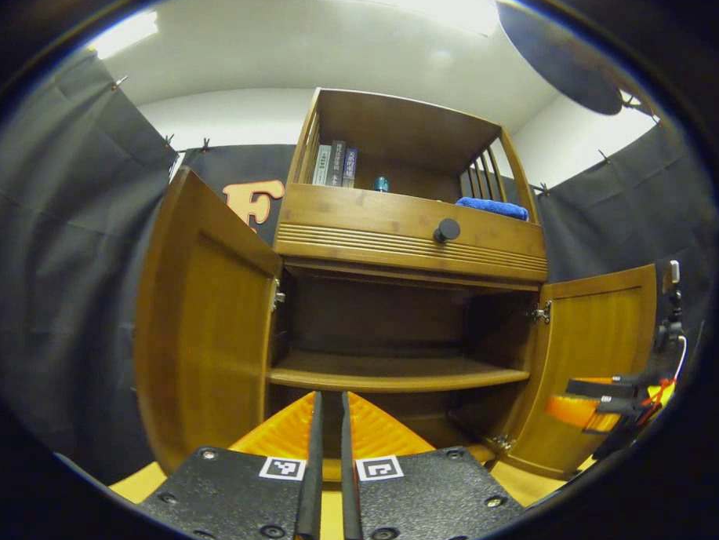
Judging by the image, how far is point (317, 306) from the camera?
0.848 ft

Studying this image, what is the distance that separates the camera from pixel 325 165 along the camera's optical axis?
0.754 feet

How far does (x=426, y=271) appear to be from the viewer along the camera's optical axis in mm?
146

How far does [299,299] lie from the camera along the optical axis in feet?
0.836

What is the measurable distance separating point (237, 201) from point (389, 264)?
304 mm

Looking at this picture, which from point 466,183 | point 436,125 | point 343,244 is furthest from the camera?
point 466,183

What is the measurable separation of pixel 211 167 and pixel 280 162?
12.9 cm

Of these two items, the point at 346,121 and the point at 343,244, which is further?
the point at 346,121

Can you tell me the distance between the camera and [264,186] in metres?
0.349

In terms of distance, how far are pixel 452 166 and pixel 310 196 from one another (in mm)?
248

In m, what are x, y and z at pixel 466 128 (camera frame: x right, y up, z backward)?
(0.125, 0.180, -0.224)

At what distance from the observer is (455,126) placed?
0.225 meters

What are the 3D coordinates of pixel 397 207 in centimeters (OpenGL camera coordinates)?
(2.4, 4.4, -15.2)

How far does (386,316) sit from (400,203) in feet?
0.515

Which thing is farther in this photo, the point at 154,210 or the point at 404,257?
the point at 154,210

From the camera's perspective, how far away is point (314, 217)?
145mm

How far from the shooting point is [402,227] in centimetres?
15.0
